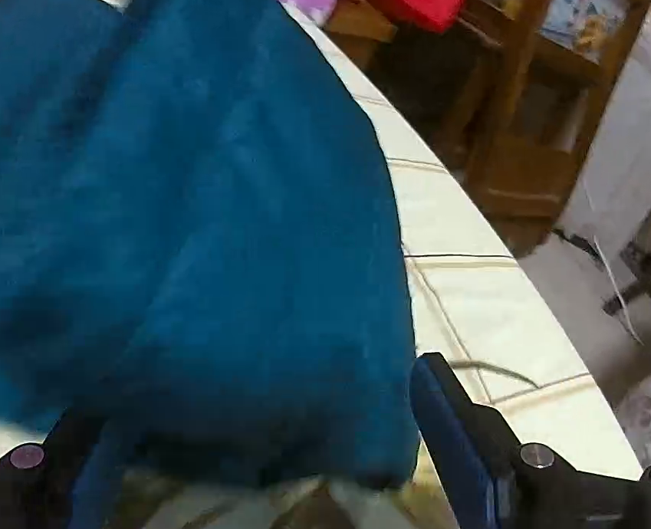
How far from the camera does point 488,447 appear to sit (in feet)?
0.270

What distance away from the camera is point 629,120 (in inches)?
40.90

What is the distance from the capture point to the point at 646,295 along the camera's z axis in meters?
1.262

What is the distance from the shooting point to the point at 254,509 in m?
0.148

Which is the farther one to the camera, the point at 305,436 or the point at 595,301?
the point at 595,301

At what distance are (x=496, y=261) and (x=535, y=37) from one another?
0.670 metres

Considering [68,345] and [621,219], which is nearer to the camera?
[68,345]

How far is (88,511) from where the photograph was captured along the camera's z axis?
0.220 feet

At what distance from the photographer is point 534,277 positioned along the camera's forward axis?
3.755 ft

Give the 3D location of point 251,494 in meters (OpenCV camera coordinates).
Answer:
(-0.024, 0.081, 0.151)

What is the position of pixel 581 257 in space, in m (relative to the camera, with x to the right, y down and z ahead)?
(0.797, -0.011, 1.317)

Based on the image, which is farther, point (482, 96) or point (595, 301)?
point (595, 301)

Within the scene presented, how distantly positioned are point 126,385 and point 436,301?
0.571ft

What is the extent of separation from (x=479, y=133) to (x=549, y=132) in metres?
0.297

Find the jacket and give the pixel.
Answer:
(1, 195)

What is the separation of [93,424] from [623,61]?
46.63 inches

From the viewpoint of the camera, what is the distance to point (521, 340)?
0.260 metres

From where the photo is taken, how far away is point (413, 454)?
16.9cm
